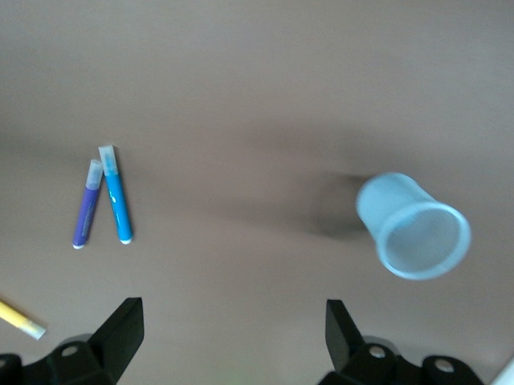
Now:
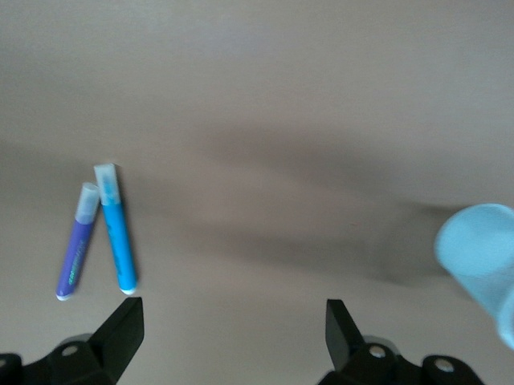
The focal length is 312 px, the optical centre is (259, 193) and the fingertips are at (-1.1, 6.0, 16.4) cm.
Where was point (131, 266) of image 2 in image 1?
[127, 223]
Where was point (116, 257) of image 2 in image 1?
[115, 216]
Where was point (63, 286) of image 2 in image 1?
[78, 238]
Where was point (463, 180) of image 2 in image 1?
[373, 155]
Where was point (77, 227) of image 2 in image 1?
[87, 192]
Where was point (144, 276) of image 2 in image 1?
[137, 231]
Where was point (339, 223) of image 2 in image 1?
[282, 189]
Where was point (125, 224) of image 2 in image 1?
[122, 190]
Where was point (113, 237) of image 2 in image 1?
[113, 199]
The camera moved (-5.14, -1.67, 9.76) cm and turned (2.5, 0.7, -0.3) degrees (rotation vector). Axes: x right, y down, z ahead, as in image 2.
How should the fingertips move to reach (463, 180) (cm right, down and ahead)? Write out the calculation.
In image 1: (373, 155)
Lens distortion: small
With the camera's turn undone = (373, 155) rotated by (-2.5, -0.7, 0.3) degrees = (368, 169)
Shift in x = 368 − 463 = -95 px
Pixels from centre = 368 − 259 = 109 px
Depth = (focal length × move right − pixels from centre × move ahead) / shift = (312 × (-5.14) − 109 × 9.76) / (-95) = (-1603.68 − 1063.84) / (-95) = -2667.52 / (-95) = 28.1 cm
Right of the camera ≈ 18.7 cm
Down from the camera ≈ -1.2 cm
From the fingertips = (right, down, depth) − fingertips = (18.7, -1.2, 28.1) − (-1.1, 6.0, 16.4) = (19.8, -7.2, 11.7) cm
Would closing now pinch that exact spot? no
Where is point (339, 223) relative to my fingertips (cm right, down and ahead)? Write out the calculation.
In image 1: (282, 189)
Lens distortion: small
With the camera's turn undone = (282, 189) rotated by (-2.5, -0.7, 0.3) degrees = (278, 203)
Shift in x = 278 − 339 = -61 px
Pixels from centre = 278 − 259 = 19 px
Depth = (focal length × move right − pixels from centre × move ahead) / shift = (312 × (-5.14) − 19 × 9.76) / (-61) = (-1603.68 − 185.44) / (-61) = -1789.12 / (-61) = 29.3 cm
Right of the camera = (x − centre x) × depth / focal length = (339 − 259) × 29.3 / 312 = 7.5 cm
Down from the camera = (y − centre y) × depth / focal length = (223 − 193) × 29.3 / 312 = 2.8 cm
From the fingertips = (right, down, depth) − fingertips = (7.5, 2.8, 29.3) − (-1.1, 6.0, 16.4) = (8.6, -3.2, 12.9) cm
Would closing now pinch that exact spot? no
